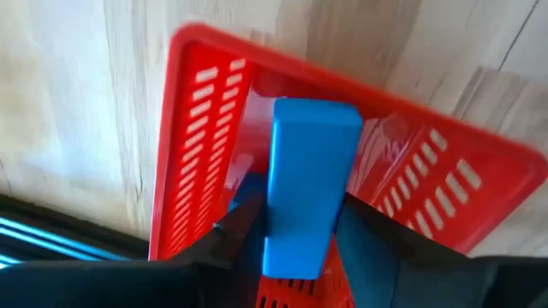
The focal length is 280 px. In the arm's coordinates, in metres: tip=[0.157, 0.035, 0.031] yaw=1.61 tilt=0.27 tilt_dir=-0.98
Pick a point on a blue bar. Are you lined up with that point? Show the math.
Blue bar: pixel (309, 179)
Spot straight below the gripper: (301, 204)
Error right in the picture ≈ 0.004 m
Error up in the picture ≈ 0.022 m
Picture right, in the arm's axes = (cos(yaw), sin(yaw)) = (cos(1.61), sin(1.61)) = (-0.039, 0.999)
Picture up, in the arm's axes = (-sin(yaw), cos(yaw)) = (-0.999, -0.039)
Move = error right * picture right + error up * picture up = 0.004 * (-0.039, 0.999) + 0.022 * (-0.999, -0.039) = (-0.022, 0.003) m
Target = tip + move = (0.157, 0.035) + (-0.022, 0.003) = (0.135, 0.038) m
Distance to move = sqrt((-0.022)^2 + 0.003^2) = 0.022 m
Lined up (within 0.02 m)? 0.022 >= 0.02, so no
